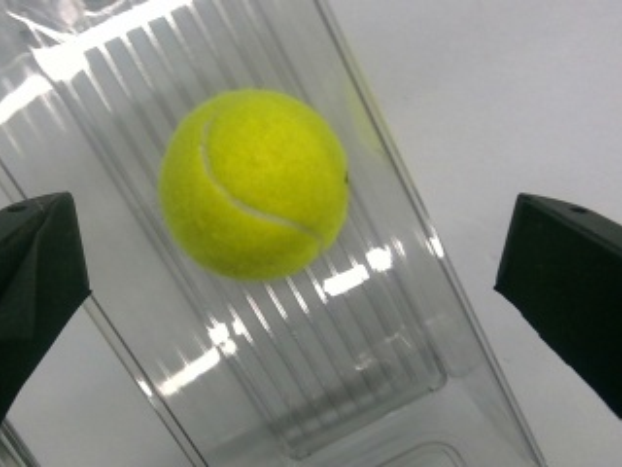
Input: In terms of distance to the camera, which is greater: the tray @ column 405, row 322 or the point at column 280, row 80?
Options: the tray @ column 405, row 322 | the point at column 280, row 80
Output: the tray @ column 405, row 322
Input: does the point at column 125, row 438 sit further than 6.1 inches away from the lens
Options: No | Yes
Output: Yes
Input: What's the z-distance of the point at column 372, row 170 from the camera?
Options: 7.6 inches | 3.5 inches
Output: 7.6 inches
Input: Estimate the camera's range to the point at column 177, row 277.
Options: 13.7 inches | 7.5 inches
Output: 7.5 inches
